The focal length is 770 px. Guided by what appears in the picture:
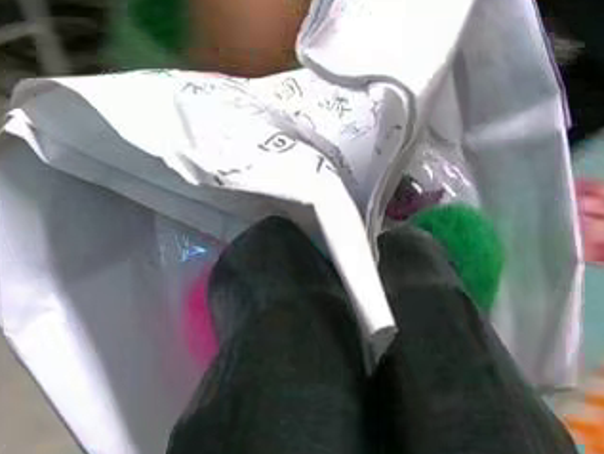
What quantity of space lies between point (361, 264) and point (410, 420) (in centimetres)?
1.7

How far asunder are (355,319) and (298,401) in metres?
0.01

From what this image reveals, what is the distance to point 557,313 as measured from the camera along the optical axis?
0.425ft

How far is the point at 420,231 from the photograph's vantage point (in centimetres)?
9.4

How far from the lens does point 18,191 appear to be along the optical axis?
10.9 centimetres

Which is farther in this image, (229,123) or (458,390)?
(229,123)

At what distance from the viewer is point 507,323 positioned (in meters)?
0.13

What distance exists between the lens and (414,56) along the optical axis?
109mm

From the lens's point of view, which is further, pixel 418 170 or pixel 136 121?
pixel 418 170

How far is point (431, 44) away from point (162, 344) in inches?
2.27

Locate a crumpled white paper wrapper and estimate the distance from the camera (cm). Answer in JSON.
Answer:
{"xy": [302, 174], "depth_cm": 9.0}

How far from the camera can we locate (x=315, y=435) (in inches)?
2.36

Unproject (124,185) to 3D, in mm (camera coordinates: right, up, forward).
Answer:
(-24, 5, 104)

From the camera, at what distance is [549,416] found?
67 millimetres

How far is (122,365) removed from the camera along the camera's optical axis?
113 millimetres

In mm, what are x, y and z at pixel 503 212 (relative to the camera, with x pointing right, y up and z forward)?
(34, 2, 132)

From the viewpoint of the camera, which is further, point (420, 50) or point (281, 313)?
point (420, 50)
